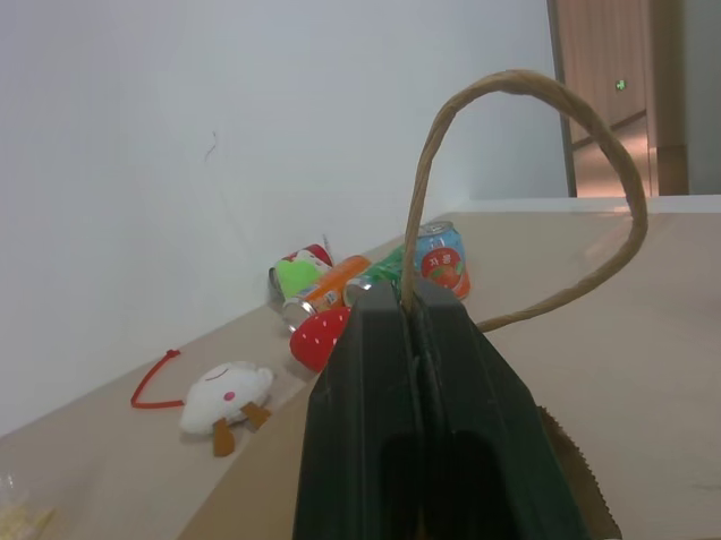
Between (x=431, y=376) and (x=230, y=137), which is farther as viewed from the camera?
(x=230, y=137)

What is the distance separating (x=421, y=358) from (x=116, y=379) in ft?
2.077

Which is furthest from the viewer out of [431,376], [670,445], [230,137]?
[230,137]

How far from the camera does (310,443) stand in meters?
0.063

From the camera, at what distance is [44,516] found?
0.362m

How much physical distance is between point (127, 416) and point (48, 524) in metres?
0.145

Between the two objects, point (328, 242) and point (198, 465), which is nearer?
point (198, 465)

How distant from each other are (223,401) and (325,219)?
42.9 centimetres

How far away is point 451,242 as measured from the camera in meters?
0.533

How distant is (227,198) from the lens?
2.191ft

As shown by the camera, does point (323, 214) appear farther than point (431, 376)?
Yes

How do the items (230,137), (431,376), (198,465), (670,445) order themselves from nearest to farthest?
(431,376) → (670,445) → (198,465) → (230,137)

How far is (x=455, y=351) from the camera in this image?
0.067 metres

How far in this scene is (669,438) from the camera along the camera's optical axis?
0.277 meters

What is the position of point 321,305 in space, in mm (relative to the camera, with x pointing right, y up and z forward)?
(-47, -42, 541)

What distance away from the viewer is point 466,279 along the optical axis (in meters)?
0.546

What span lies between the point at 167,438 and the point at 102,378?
0.216 metres

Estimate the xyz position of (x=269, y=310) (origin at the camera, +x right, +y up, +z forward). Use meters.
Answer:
(-0.139, -0.062, 0.682)

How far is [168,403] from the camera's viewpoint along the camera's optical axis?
488mm

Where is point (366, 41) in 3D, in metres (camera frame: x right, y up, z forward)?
(0.011, 0.411, 0.797)

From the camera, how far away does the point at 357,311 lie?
0.257 ft

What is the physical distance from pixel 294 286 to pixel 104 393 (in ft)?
0.904
